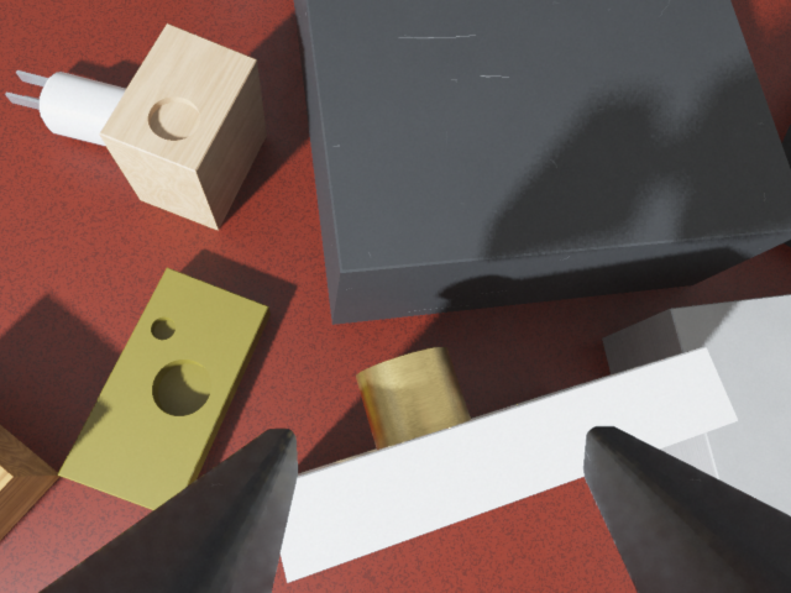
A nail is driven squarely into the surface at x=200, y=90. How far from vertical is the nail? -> about 0°
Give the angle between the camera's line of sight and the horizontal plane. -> about 72°
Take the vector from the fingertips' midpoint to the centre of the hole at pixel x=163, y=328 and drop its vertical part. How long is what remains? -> about 11cm
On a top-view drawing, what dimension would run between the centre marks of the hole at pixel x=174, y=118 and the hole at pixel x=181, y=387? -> about 11cm
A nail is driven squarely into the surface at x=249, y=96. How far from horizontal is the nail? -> about 0°
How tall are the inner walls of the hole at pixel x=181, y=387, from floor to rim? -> about 1cm
